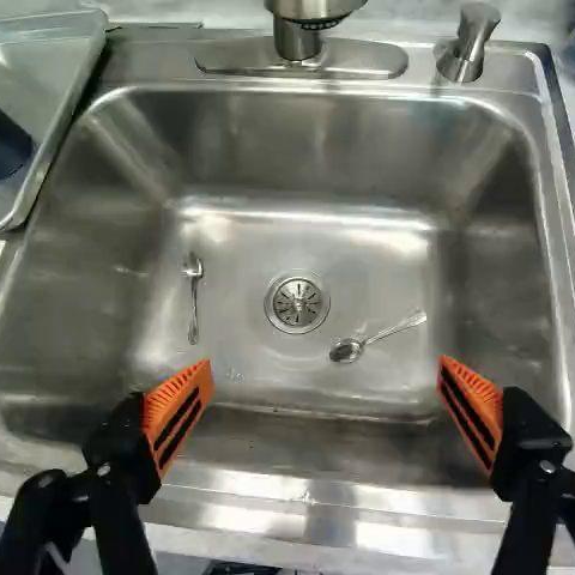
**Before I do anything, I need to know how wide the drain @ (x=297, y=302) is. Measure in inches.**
4.2 inches

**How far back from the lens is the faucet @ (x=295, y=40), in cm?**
30.8 centimeters

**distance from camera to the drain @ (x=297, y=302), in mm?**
484 millimeters

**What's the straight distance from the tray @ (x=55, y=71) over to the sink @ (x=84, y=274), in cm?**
26.9 centimeters

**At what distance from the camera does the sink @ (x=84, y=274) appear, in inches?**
14.3 inches

